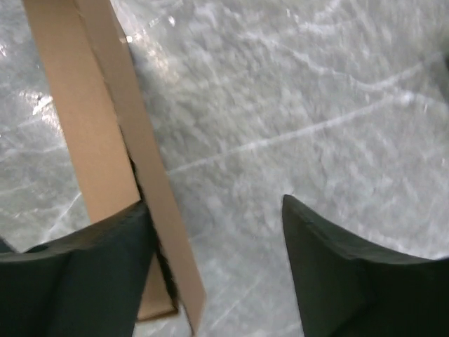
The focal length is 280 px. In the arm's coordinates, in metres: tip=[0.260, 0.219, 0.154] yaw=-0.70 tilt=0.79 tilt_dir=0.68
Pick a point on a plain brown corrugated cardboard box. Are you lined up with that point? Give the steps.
Plain brown corrugated cardboard box: at (80, 38)
Where the gripper would land if it went straight down: (199, 170)
Gap right in the picture ≈ -0.068 m
Gap up in the picture ≈ 0.082 m
Picture right, in the arm's axes = (cos(yaw), sin(yaw)) = (cos(-0.70), sin(-0.70)) = (0.765, -0.644)
Picture up, in the arm's axes = (-sin(yaw), cos(yaw)) = (0.644, 0.765)
Move = gap right × picture right + gap up × picture up = -0.068 × (0.765, -0.644) + 0.082 × (0.644, 0.765) = (0.001, 0.107) m
New position = tip + move = (0.260, 0.219) + (0.001, 0.107) = (0.261, 0.326) m
Length of the move = √(0.001² + 0.107²) = 0.107 m
Lined up (within 0.02 m)? 0.107 ≥ 0.02, so no
